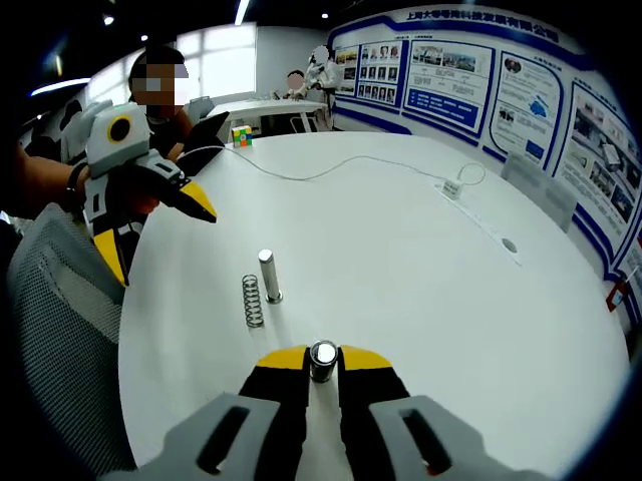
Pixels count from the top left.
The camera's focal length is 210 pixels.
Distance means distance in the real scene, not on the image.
The distance separating point (x=493, y=170) and point (x=212, y=315) is roughly 234 centimeters.
The distance separating point (x=432, y=374) and point (x=219, y=292) is roughly 22 centimeters.
The distance separating point (x=433, y=363) and point (x=431, y=150) is roughly 78 centimeters.
From the viewpoint of this photo, point (x=219, y=292) is 19 centimeters away.
Point (x=493, y=170) is at a depth of 149 centimeters.
